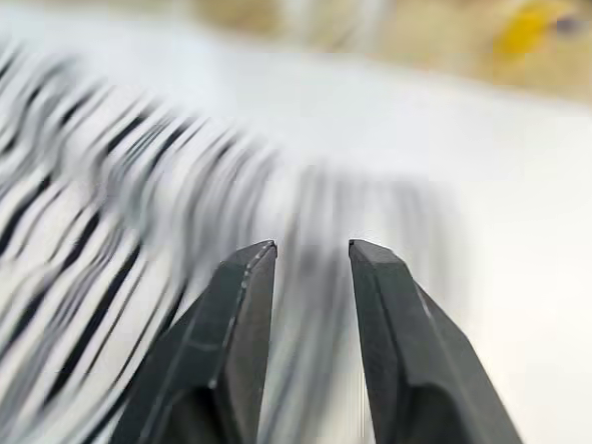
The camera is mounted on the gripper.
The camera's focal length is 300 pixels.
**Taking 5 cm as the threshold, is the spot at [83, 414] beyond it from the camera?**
Yep

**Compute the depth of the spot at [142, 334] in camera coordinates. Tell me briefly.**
Estimated at 11.2 cm.

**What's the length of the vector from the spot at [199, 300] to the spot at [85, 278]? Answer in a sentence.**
It comes to 8.3 cm.

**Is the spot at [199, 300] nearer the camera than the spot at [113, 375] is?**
Yep

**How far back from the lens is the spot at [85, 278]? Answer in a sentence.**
I'd say 12.0 cm.

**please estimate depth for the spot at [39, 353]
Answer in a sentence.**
It's roughly 10.6 cm from the lens.

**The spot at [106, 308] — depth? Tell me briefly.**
Close to 11.5 cm.

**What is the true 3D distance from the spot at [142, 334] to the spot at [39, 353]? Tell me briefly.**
Just about 3.5 cm.

